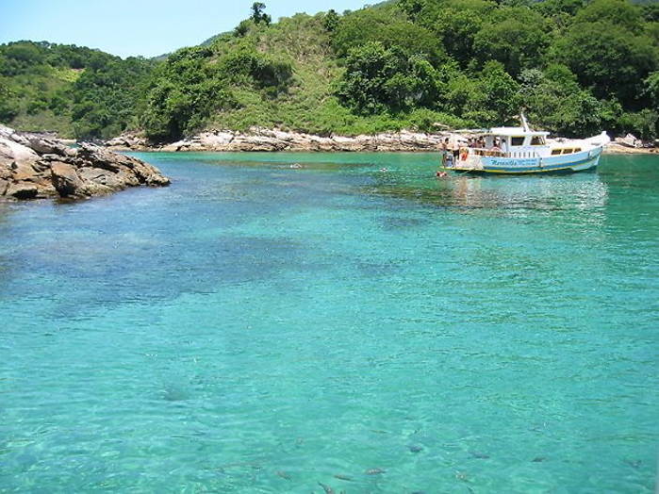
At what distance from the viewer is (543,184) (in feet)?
132

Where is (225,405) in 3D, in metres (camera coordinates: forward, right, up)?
(9.23, -1.48, -2.27)

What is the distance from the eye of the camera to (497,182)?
41.4 metres

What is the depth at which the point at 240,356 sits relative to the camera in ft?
36.4

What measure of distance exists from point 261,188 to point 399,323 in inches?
1059

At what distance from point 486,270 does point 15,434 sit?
39.4 ft

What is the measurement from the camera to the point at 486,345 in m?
11.5

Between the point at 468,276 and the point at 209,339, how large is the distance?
7.28m

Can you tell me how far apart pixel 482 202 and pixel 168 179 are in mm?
20736

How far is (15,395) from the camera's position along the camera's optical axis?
376 inches

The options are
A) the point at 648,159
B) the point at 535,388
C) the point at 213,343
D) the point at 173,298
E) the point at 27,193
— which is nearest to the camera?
the point at 535,388

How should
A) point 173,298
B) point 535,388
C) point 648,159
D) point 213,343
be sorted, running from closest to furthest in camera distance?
point 535,388
point 213,343
point 173,298
point 648,159

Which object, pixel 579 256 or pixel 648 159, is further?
pixel 648 159

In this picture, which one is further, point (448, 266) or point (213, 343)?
point (448, 266)

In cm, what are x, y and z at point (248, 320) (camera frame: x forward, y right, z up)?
(1299, -163, -147)

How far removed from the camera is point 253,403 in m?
9.31

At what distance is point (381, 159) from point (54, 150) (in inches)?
1413

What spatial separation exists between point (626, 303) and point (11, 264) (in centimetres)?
1558

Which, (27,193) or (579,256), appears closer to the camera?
(579,256)

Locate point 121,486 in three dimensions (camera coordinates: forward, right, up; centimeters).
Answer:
(723, -234, -269)

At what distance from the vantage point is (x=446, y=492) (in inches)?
278

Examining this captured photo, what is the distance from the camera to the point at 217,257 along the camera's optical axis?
18794 millimetres

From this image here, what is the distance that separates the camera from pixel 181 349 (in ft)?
37.5
